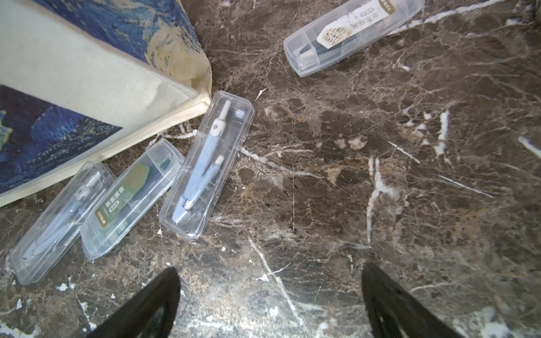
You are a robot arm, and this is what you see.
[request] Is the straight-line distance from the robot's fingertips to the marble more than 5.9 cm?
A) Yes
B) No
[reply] A
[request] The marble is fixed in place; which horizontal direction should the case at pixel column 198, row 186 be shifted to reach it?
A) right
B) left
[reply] A
